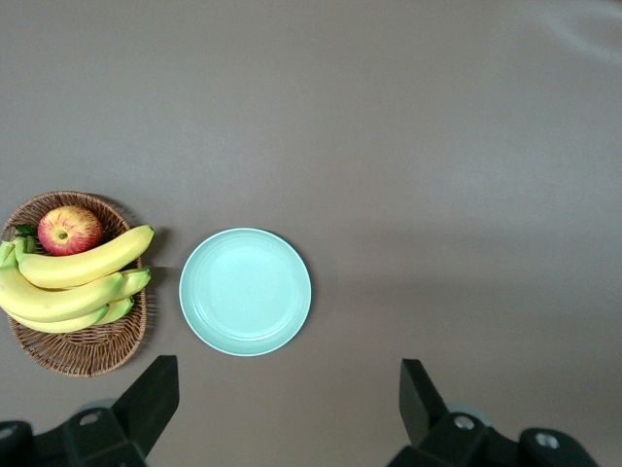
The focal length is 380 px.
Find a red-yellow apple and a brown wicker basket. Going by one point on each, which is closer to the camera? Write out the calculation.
Red-yellow apple: pixel (70, 230), depth ≈ 50.2 cm
Brown wicker basket: pixel (78, 353), depth ≈ 57.8 cm
Comparison: 50.2 < 57.8
Answer: red-yellow apple
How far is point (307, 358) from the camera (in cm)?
60.7
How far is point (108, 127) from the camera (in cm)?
55.6
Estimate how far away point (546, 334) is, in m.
0.62
